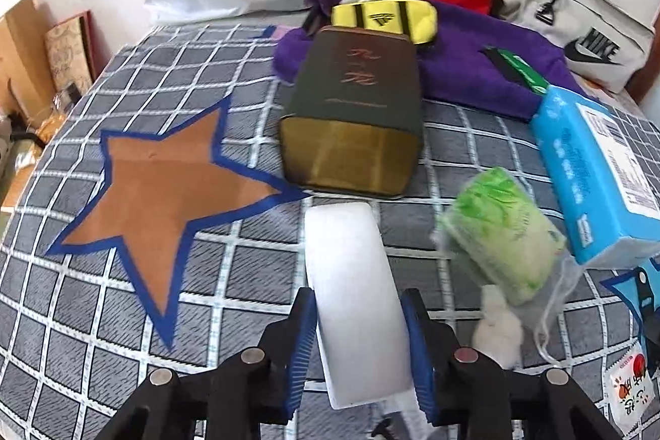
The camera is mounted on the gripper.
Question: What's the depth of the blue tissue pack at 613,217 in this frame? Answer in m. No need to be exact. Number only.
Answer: 0.16

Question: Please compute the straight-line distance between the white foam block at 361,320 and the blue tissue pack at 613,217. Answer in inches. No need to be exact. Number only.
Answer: 7

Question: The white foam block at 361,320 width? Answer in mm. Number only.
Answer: 29

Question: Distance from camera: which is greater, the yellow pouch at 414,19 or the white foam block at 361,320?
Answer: yellow pouch

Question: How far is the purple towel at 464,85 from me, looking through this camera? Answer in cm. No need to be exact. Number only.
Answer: 25

